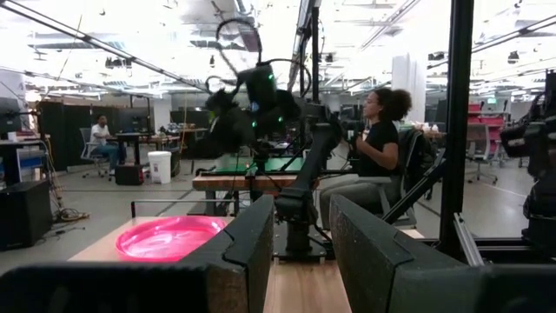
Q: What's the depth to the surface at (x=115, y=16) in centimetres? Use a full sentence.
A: The depth of the surface at (x=115, y=16) is 433 cm.
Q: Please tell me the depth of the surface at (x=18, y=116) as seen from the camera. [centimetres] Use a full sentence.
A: The camera sees the surface at (x=18, y=116) at a depth of 364 cm.
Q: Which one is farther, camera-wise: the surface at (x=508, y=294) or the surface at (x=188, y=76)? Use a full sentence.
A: Of the surface at (x=508, y=294) and the surface at (x=188, y=76), the one sitting further away is the surface at (x=188, y=76).
